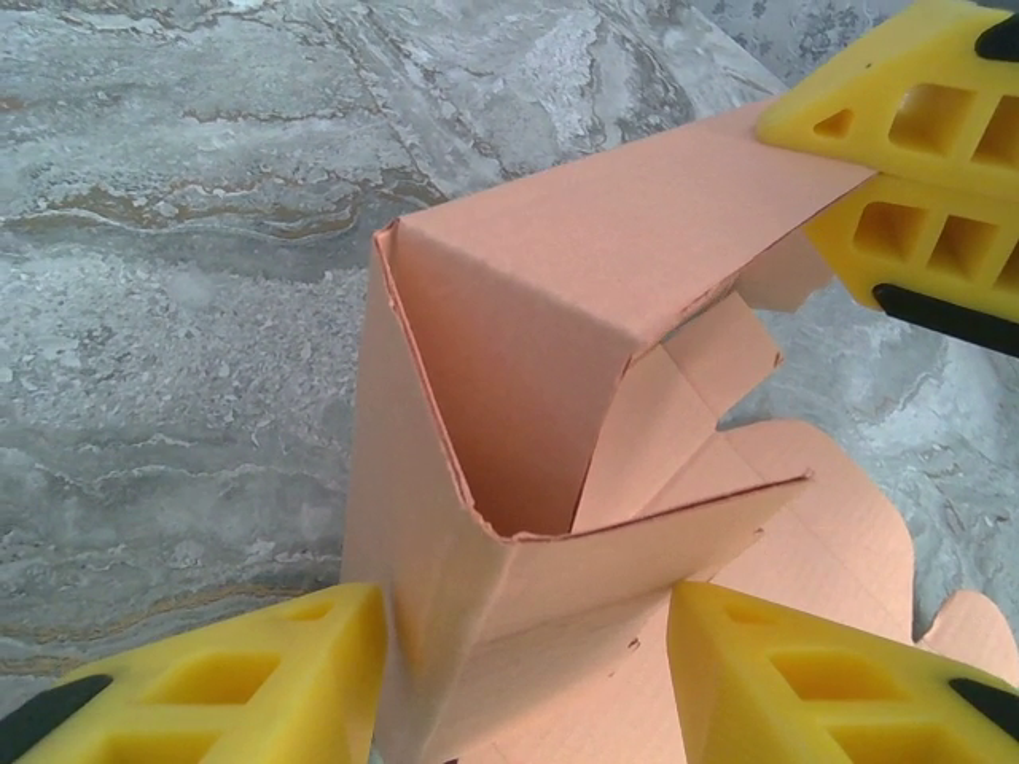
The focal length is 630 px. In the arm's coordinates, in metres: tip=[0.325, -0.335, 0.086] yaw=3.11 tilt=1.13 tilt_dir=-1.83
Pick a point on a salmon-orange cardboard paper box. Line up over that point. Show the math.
Salmon-orange cardboard paper box: pixel (564, 335)
Where the gripper would land: (526, 617)
Error right in the image ≈ -0.016 m, ignoring height (the point only appears right of the landing spot because of the viewpoint)
Error up in the image ≈ 0.015 m
Image right, in the arm's axes = (cos(yaw), sin(yaw)) = (cos(3.11), sin(3.11)) = (-1.000, 0.032)
Image up, in the arm's axes = (-sin(yaw), cos(yaw)) = (-0.032, -1.000)
Move = error right · image right + error up · image up = -0.016 · (-1.000, 0.032) + 0.015 · (-0.032, -1.000) = (0.016, -0.016) m
New position = tip + move = (0.325, -0.335) + (0.016, -0.016) = (0.341, -0.351) m
Distance to move = √(0.016² + (-0.016)²) = 0.023 m
Lined up already (within 0.02 m)? 0.023 ≥ 0.02, so no
